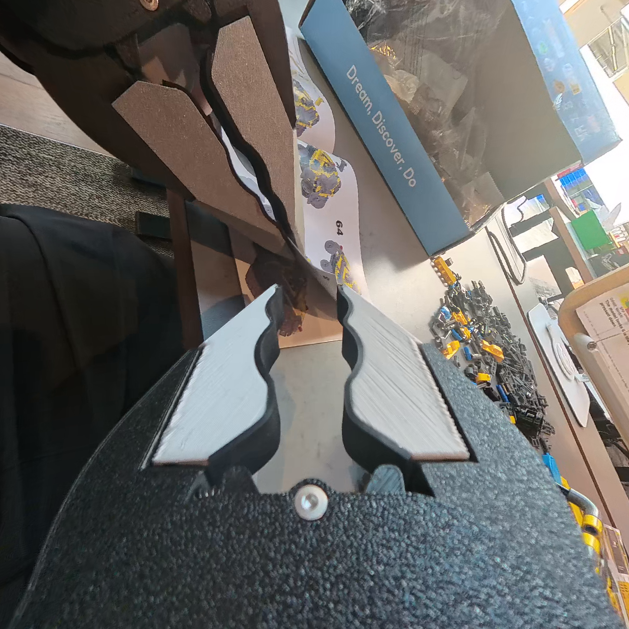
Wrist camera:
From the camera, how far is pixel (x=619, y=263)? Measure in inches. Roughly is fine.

Estimated at 56 in.

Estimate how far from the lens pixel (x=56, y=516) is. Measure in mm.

About 167 mm.

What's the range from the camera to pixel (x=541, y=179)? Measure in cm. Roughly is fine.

Maybe 30 cm.

